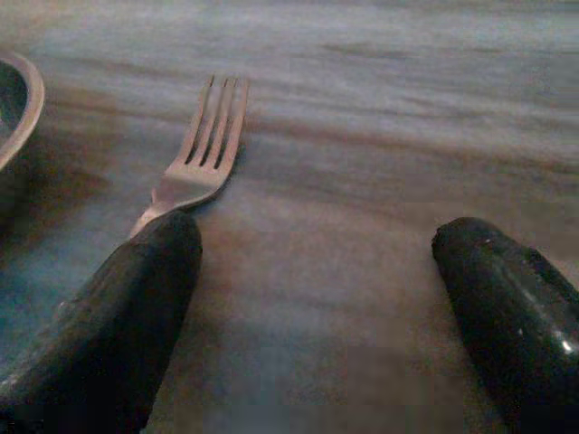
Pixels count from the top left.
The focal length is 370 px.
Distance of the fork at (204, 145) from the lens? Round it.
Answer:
5 inches
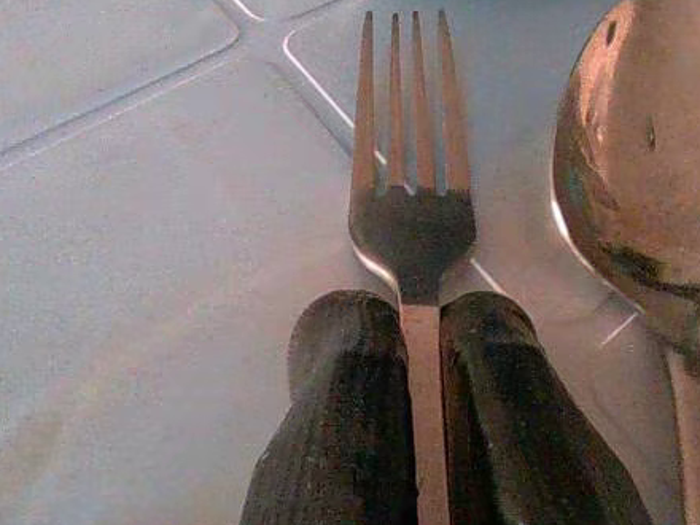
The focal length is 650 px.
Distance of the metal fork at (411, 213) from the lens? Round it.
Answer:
5 inches
